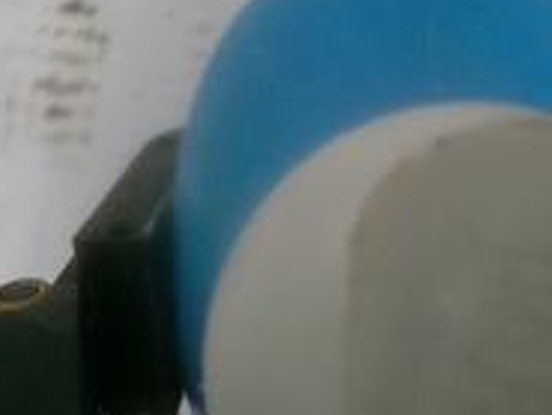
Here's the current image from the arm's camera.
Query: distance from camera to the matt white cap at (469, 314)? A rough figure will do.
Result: 6 centimeters
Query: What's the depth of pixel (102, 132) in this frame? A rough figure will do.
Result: 28 centimeters
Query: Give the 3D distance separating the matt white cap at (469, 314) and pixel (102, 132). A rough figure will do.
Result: 24 centimeters
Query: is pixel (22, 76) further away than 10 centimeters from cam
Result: yes
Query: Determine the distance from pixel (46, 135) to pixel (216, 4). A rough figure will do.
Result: 9 centimeters
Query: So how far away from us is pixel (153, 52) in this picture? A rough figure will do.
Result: 27 centimeters
